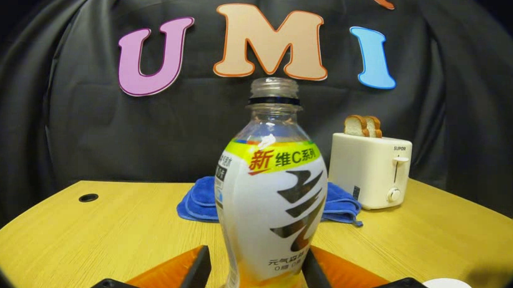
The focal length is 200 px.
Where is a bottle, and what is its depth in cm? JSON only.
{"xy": [270, 182], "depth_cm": 8.2}
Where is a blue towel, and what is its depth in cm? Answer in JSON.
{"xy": [198, 205], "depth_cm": 32.6}
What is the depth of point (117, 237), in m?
0.223
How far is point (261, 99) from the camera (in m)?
0.094
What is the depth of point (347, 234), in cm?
25.6
